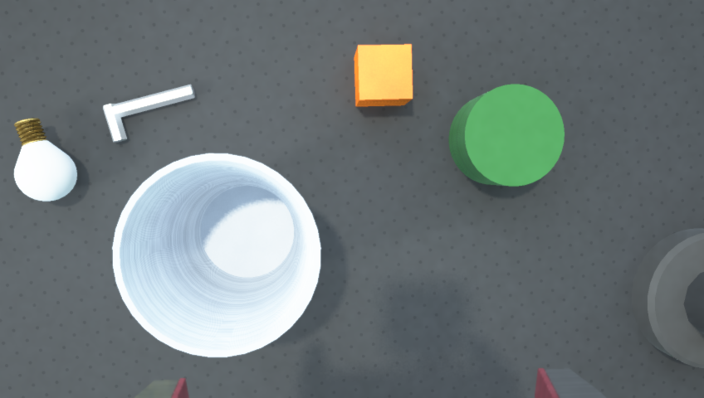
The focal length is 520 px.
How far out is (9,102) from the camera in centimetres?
31.8

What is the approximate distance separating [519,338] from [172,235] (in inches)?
9.08

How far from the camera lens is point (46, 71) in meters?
0.318

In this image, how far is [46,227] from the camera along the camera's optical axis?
32.3 cm

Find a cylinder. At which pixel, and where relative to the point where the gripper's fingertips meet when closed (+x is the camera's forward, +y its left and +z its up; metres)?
(507, 136), offset (0.171, -0.088, 0.083)

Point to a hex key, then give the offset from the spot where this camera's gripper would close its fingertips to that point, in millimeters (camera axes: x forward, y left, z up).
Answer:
[141,106], offset (186, 130, 103)

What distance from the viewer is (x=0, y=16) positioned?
315mm

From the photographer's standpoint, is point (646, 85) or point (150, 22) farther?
point (646, 85)

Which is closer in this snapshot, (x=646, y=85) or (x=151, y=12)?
(x=151, y=12)

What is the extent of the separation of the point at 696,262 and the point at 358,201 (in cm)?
21.8

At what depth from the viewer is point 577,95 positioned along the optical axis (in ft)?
1.115

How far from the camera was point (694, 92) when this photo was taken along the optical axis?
345 mm

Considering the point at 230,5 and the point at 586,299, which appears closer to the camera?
the point at 230,5

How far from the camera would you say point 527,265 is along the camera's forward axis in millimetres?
344

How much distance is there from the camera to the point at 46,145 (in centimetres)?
30.1

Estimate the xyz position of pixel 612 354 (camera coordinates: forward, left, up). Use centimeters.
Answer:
(35.0, -17.6, -10.5)

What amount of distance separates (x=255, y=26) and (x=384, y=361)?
23.0cm

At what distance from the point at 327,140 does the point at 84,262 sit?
171 millimetres

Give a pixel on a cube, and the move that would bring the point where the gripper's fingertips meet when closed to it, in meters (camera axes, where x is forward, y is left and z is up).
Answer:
(383,75), offset (0.171, -0.016, 0.119)

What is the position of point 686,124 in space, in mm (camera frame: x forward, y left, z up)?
(346, -222, 49)

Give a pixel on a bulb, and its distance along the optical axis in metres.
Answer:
(42, 164), 0.292 metres

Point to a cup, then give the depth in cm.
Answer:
(216, 254), 32.7 cm
